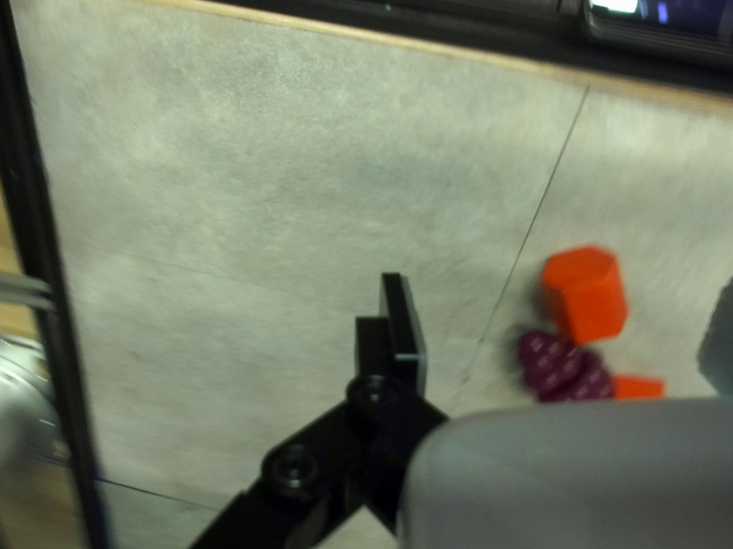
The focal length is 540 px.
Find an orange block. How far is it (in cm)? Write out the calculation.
Position in the image: (580, 275)
Opposite edges: (574, 249), (594, 340)
Apparent size = √((594 − 574)² + (340 − 249)²) = 93 px
Real size ≈ 5.2 cm
Depth = focal length × real size / apparent size = 540 × 5.2 / 93 = 30.2 cm
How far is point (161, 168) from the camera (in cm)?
33.8
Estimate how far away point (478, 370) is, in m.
0.381
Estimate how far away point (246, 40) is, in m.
0.283
